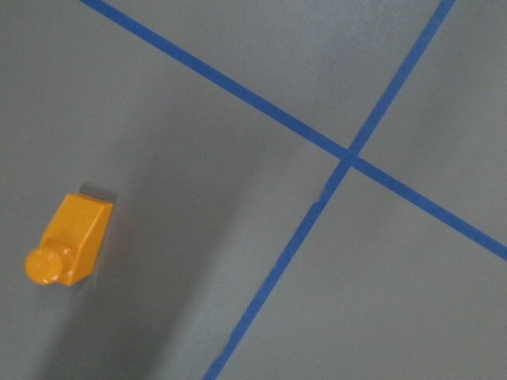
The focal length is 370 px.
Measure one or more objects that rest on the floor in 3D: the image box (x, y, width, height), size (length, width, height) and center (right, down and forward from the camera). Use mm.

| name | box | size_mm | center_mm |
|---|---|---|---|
| orange plastic bottle | [25, 194, 88, 91] | [63, 35, 56] | [-141, 36, 286] |

